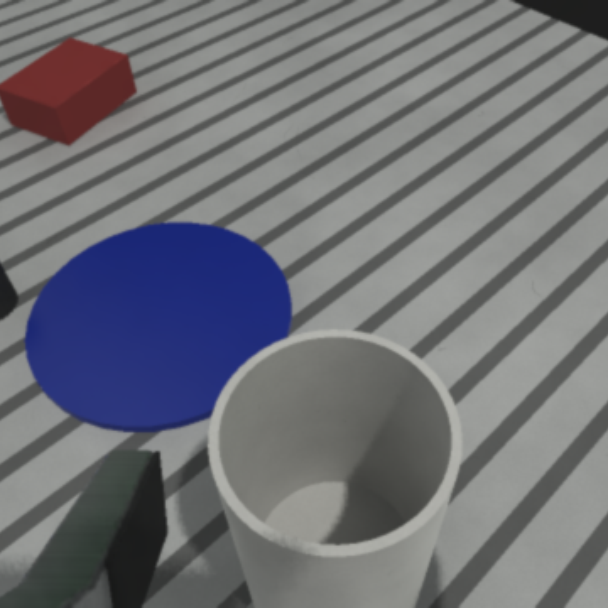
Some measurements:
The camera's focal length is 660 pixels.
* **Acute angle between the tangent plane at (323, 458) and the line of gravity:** 0 degrees
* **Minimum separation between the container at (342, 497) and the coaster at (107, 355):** 4 cm
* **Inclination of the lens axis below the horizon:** 50 degrees
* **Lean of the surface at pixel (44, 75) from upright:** 90 degrees
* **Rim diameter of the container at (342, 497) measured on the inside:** 5 cm
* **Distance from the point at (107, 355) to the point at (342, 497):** 10 cm
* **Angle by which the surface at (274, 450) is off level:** 90 degrees
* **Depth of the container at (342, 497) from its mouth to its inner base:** 7 cm
